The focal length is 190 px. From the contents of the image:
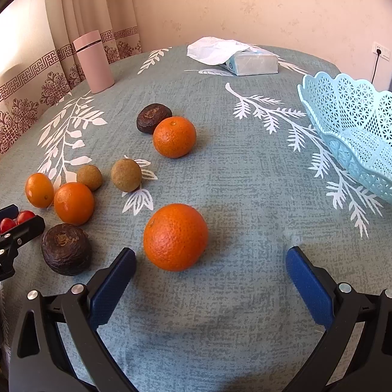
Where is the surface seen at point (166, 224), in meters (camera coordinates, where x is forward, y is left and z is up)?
(0.093, 0.015, -0.014)

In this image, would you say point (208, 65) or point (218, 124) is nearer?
point (218, 124)

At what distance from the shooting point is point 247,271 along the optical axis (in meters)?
0.102

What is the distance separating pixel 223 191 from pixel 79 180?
130 millimetres

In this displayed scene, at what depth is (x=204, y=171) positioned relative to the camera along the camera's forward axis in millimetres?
154

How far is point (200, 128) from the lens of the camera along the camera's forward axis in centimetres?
19.2

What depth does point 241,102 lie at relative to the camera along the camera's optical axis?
215mm

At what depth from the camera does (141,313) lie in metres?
0.092

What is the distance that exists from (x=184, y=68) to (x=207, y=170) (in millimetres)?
307

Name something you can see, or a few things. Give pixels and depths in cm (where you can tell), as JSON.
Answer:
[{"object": "mandarin", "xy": [175, 236], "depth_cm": 9.0}, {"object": "blue basket", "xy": [359, 99]}, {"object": "counter", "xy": [241, 169], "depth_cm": 15.0}]

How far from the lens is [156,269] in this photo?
0.110m

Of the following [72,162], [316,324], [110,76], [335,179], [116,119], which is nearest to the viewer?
[316,324]

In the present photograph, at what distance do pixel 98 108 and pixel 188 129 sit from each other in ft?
0.772

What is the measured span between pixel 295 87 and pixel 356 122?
0.410ft

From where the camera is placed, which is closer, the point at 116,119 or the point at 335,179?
the point at 335,179

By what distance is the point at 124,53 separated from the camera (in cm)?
78.4

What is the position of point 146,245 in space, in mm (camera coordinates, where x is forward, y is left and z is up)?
(97, 27, -27)

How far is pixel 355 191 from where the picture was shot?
120 mm
